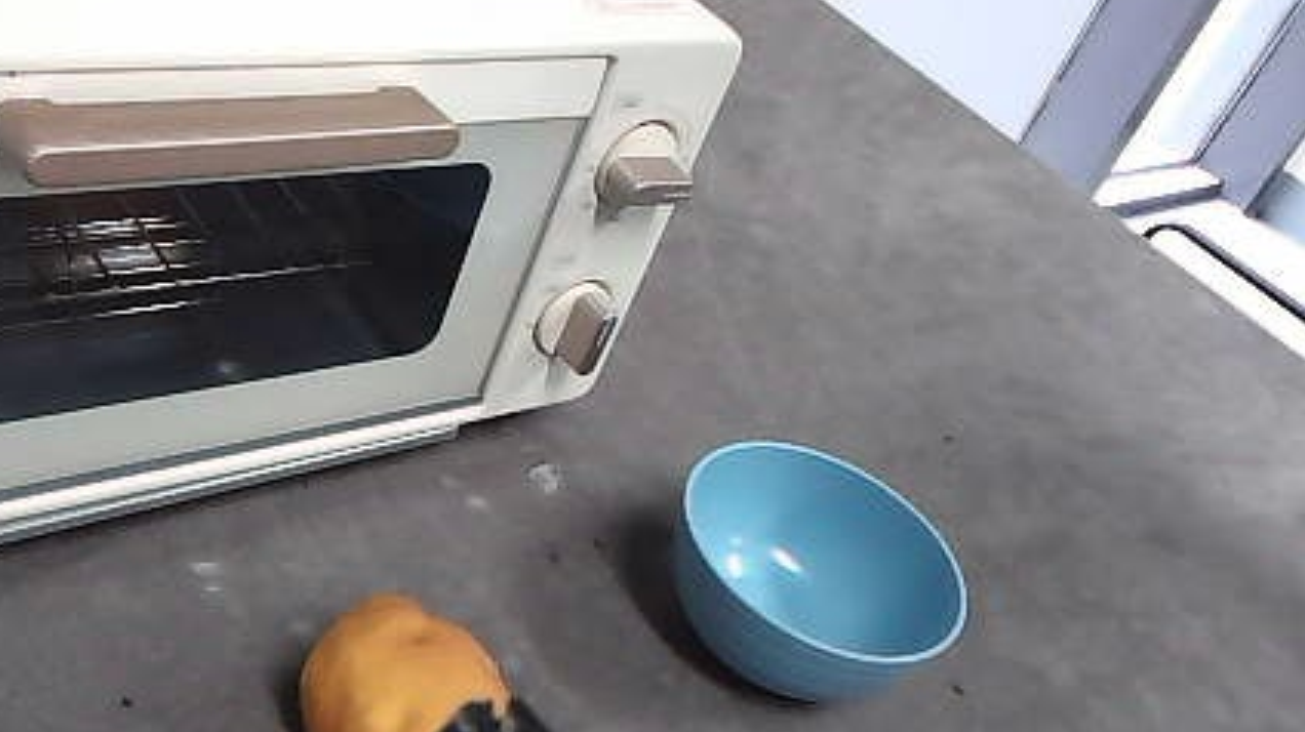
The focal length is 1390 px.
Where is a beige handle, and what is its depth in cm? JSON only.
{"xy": [56, 143], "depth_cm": 35.8}
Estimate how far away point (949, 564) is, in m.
0.569
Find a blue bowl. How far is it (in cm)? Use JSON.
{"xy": [817, 579], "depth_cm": 60.2}
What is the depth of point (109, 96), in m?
0.380
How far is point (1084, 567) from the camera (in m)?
0.700
